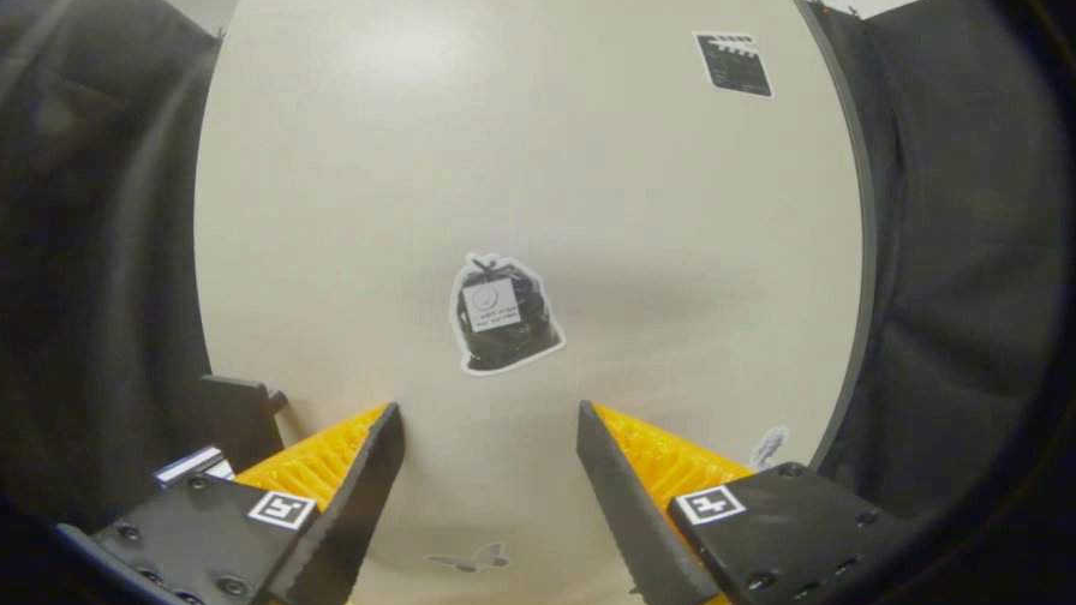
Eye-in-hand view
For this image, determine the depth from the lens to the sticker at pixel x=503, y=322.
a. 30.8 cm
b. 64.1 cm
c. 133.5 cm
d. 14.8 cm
d

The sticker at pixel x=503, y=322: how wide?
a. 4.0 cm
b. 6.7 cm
a

